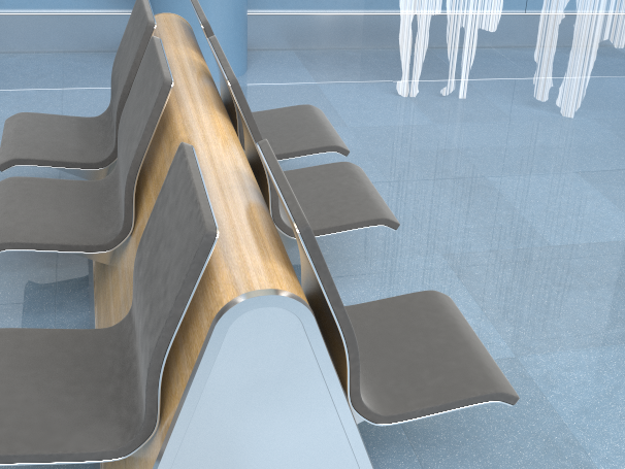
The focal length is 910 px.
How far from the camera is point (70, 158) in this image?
11.1ft

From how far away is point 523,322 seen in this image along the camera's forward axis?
3.23 m

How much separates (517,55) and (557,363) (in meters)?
3.87

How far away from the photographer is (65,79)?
5445 mm

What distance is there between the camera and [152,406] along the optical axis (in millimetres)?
1963

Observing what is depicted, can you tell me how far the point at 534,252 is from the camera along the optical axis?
12.2 feet

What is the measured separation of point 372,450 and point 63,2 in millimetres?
4213

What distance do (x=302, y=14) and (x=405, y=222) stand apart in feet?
8.82

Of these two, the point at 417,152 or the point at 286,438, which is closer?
the point at 286,438

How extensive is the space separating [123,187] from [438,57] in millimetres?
3883

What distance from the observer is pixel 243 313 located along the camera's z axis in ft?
5.94

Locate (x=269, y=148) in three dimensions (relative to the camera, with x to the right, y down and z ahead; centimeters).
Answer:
(-10, -20, 220)

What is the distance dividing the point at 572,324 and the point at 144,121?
1.65 m

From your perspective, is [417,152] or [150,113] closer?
[150,113]

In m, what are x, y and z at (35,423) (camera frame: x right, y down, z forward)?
(-0.60, 0.41, 2.04)

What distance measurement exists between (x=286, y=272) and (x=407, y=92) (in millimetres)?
3700

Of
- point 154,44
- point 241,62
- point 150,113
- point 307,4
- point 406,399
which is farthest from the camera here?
point 307,4

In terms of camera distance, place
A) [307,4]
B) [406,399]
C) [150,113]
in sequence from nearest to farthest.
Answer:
[406,399] → [150,113] → [307,4]

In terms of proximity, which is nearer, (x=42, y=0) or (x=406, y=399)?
(x=406, y=399)

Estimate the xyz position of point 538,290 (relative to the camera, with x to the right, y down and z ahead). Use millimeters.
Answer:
(864, 213, 3442)

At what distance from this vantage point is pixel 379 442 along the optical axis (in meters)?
2.62

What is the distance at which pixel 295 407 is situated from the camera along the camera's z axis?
1948 mm

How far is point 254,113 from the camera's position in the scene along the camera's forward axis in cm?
393
